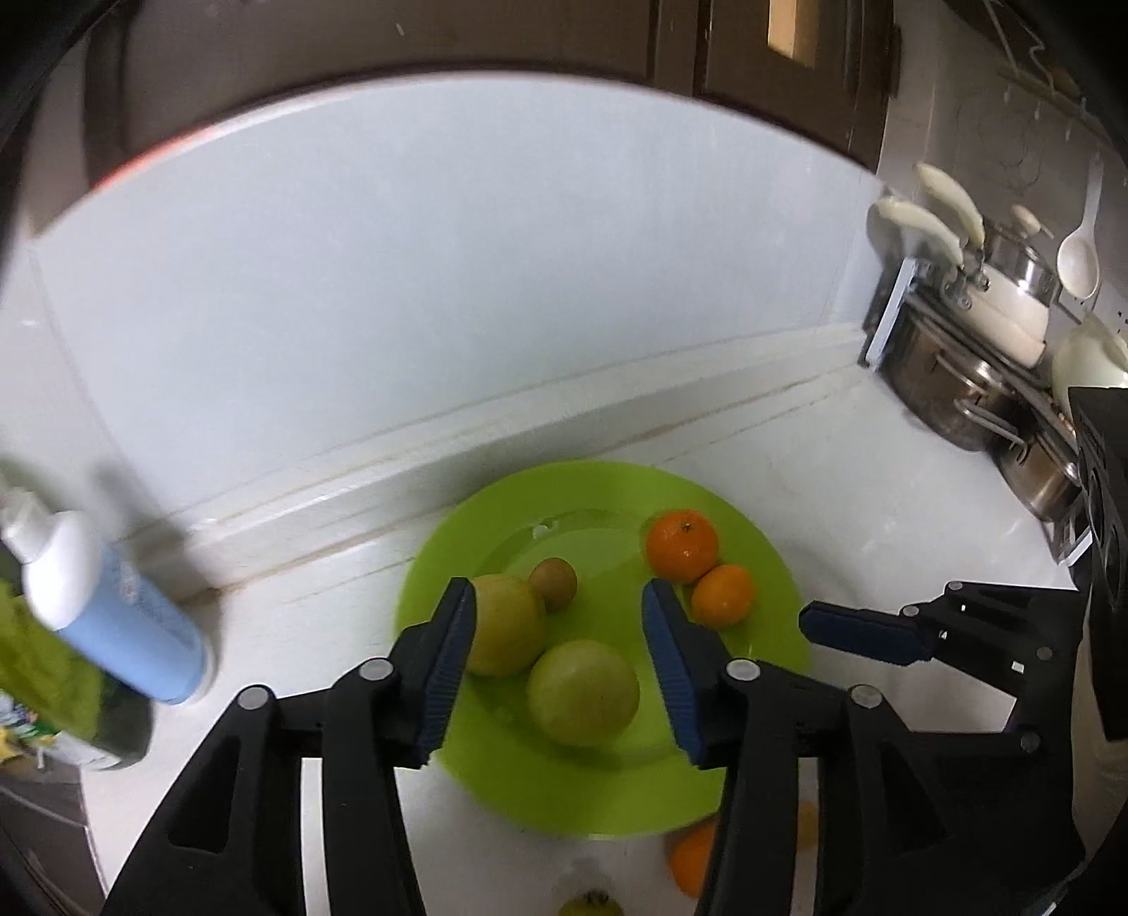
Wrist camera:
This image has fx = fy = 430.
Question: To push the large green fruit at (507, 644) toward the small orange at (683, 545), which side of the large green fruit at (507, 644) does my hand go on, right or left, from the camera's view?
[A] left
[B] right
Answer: [A] left

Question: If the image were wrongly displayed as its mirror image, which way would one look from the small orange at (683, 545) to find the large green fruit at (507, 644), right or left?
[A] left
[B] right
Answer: [B] right

